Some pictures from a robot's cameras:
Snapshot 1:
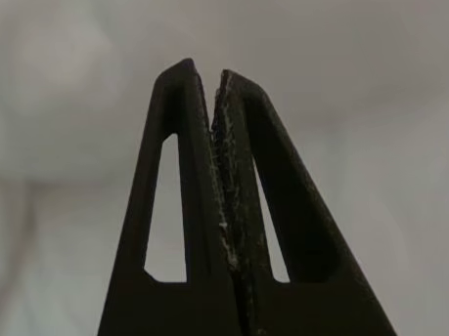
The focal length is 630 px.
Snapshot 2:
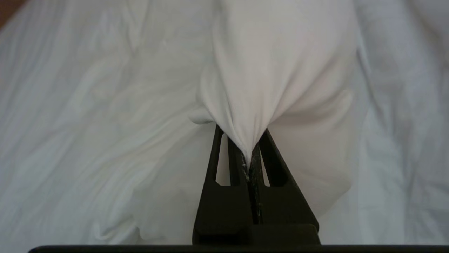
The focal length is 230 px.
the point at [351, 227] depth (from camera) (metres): 0.350
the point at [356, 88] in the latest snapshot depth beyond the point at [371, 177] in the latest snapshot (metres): 0.058
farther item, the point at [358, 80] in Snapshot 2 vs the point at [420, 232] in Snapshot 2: point at [358, 80] in Snapshot 2
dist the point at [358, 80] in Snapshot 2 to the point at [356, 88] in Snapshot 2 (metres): 0.015
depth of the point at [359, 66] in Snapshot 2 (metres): 0.431
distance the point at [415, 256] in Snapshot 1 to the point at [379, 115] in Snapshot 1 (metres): 0.079
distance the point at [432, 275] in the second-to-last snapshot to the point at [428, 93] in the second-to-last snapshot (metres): 0.096
